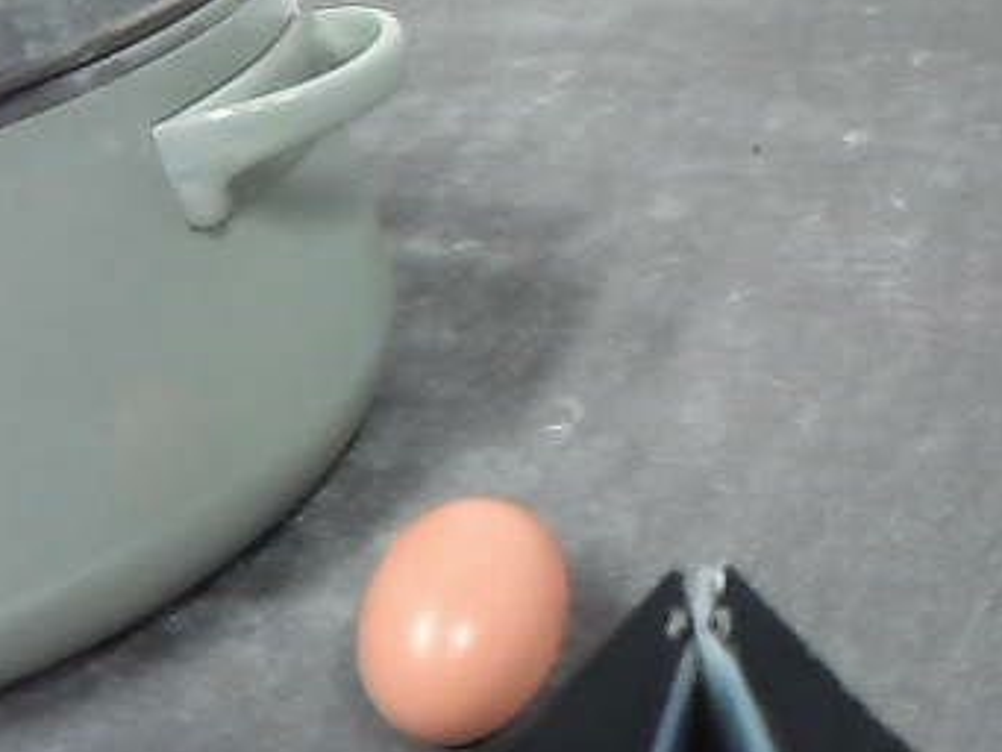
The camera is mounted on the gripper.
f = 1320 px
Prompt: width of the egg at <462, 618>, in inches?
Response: 1.7 in

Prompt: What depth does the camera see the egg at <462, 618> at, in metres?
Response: 0.268 m

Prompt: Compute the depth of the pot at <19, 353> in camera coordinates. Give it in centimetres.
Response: 26.5 cm

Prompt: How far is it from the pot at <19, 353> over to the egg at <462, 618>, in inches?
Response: 4.0 in

